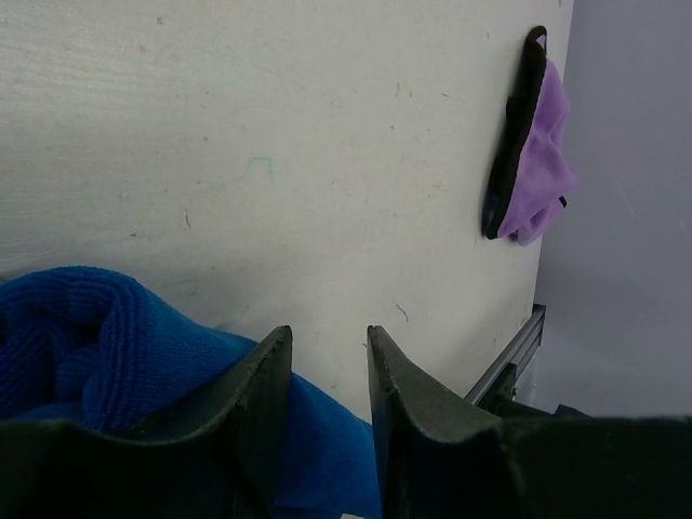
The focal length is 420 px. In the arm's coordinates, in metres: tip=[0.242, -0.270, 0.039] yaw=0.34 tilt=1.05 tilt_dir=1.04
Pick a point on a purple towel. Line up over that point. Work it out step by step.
Purple towel: at (532, 177)
Where the gripper would land: (260, 311)
Gap right in the image ≈ 0.290 m
Gap up in the image ≈ 0.045 m
Image right, in the arm's axes = (cos(yaw), sin(yaw)) = (cos(0.34), sin(0.34)) = (0.943, 0.333)
Image up, in the arm's axes = (-sin(yaw), cos(yaw)) = (-0.333, 0.943)
Move = gap right × image right + gap up × image up = 0.290 × (0.943, 0.333) + 0.045 × (-0.333, 0.943) = (0.258, 0.139) m
Goal = tip + move = (0.242, -0.270) + (0.258, 0.139) = (0.500, -0.131) m
Distance to move = √(0.258² + 0.139²) = 0.293 m
Lined up already (within 0.02 m)? 0.293 ≥ 0.02, so no
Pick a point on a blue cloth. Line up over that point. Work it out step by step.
Blue cloth: at (97, 354)
Where the gripper would land: (260, 311)
Gap right in the image ≈ -0.070 m
Gap up in the image ≈ 0.015 m, after correcting for the viewing angle (in raw pixels, the point is below the landing spot)
Image right, in the arm's axes = (cos(yaw), sin(yaw)) = (cos(0.34), sin(0.34)) = (0.943, 0.333)
Image up, in the arm's axes = (-sin(yaw), cos(yaw)) = (-0.333, 0.943)
Move = gap right × image right + gap up × image up = -0.070 × (0.943, 0.333) + 0.015 × (-0.333, 0.943) = (-0.071, -0.009) m
Goal = tip + move = (0.242, -0.270) + (-0.071, -0.009) = (0.171, -0.279) m
Distance to move = √((-0.071)² + (-0.009)²) = 0.072 m
Lined up already (within 0.02 m)? 0.072 ≥ 0.02, so no
